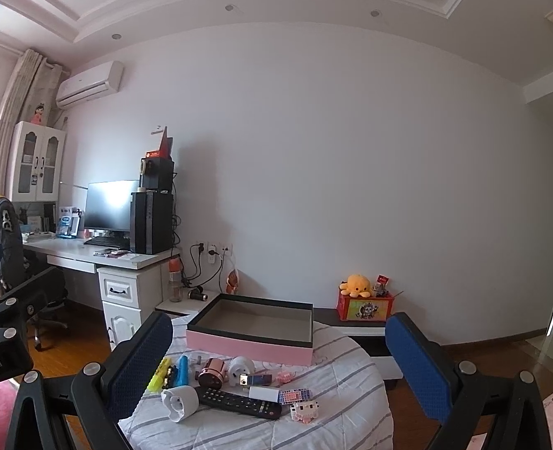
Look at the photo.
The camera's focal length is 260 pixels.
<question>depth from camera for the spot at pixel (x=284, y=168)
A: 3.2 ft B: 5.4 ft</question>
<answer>B</answer>
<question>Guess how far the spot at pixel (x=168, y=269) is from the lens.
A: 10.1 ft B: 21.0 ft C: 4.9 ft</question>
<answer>C</answer>
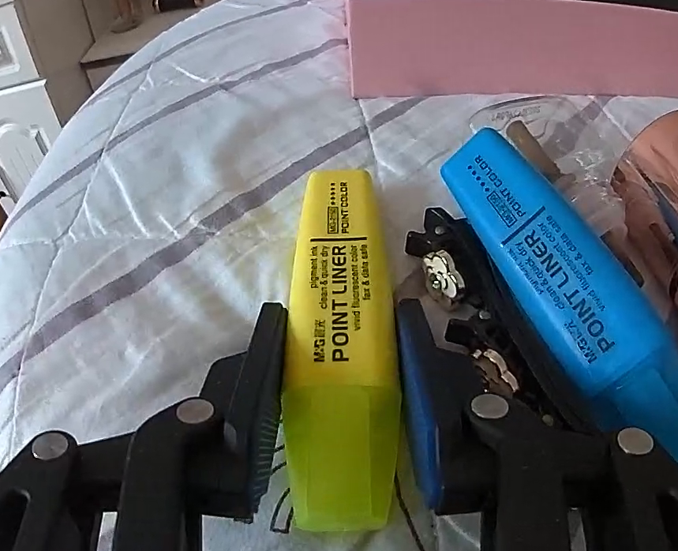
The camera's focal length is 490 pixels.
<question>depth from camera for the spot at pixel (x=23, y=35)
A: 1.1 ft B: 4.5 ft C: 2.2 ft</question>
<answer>C</answer>
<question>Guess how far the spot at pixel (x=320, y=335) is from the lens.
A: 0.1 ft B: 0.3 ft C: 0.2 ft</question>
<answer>B</answer>
